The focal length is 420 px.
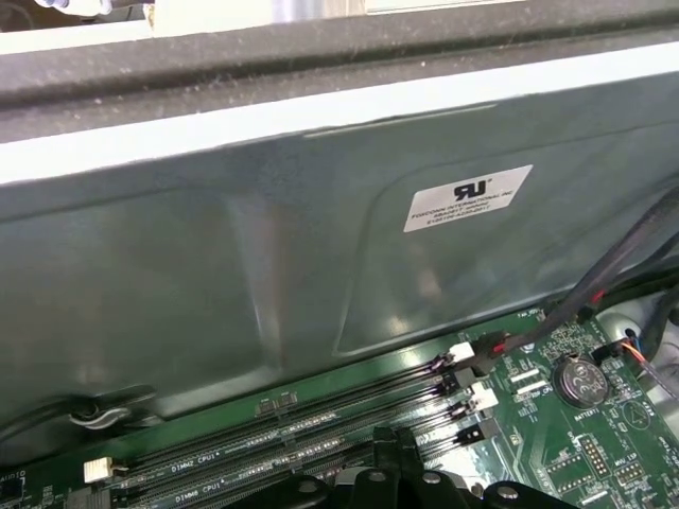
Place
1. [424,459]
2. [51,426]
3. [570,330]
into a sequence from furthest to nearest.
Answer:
1. [570,330]
2. [424,459]
3. [51,426]

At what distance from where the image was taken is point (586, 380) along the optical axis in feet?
0.612

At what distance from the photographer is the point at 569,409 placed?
18.5 cm

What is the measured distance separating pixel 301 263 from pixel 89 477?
4.38 inches

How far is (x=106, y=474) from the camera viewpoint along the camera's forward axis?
14.1 cm

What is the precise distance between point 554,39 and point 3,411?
160 mm

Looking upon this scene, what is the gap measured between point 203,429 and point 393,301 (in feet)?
0.307

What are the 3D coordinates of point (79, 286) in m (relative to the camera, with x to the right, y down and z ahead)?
(-0.052, 0.005, 0.082)

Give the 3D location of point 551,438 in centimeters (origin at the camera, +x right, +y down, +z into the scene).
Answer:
(9.0, 7.7, 17.8)

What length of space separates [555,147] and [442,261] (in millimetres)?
47

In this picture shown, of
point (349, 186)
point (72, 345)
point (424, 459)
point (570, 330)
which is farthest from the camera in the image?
point (570, 330)

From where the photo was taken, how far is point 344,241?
0.322ft

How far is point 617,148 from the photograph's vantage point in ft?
0.336

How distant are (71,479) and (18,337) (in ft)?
0.314

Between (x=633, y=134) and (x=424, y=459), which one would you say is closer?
(x=633, y=134)

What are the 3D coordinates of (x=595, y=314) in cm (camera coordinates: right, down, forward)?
(13.6, 2.9, 22.0)

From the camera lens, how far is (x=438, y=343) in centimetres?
19.4

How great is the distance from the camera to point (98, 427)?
148 millimetres

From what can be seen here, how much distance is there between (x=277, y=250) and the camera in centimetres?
9.3

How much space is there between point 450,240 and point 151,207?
0.078 m

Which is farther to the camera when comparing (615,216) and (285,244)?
(615,216)

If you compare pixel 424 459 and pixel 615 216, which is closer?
pixel 615 216

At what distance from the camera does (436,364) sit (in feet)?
0.601
